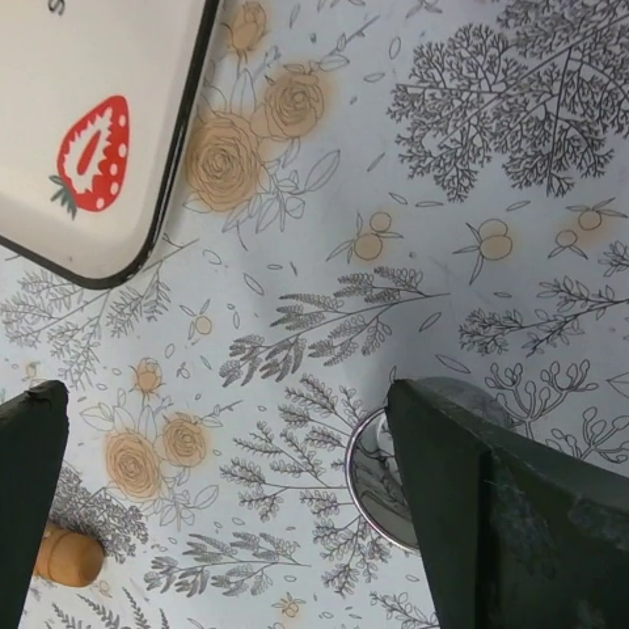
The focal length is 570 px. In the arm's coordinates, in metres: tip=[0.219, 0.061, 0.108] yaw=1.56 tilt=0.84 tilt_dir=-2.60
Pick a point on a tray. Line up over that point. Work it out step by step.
Tray: pixel (22, 97)
Spot straight below the gripper: (356, 323)
Gap right in the picture ≈ -0.186 m
Gap up in the picture ≈ 0.109 m
Picture right, in the arm's axes = (cos(yaw), sin(yaw)) = (cos(1.56), sin(1.56)) = (0.011, 1.000)
Picture up, in the arm's axes = (-sin(yaw), cos(yaw)) = (-1.000, 0.011)
Move = gap right · picture right + gap up · picture up = -0.186 · (0.011, 1.000) + 0.109 · (-1.000, 0.011) = (-0.111, -0.185) m
Goal = tip + move = (0.219, 0.061) + (-0.111, -0.185) = (0.108, -0.124) m
Length of the move = √((-0.111)² + (-0.185)²) = 0.216 m
Lined up to begin with (within 0.02 m)? 0.216 ≥ 0.02, so no
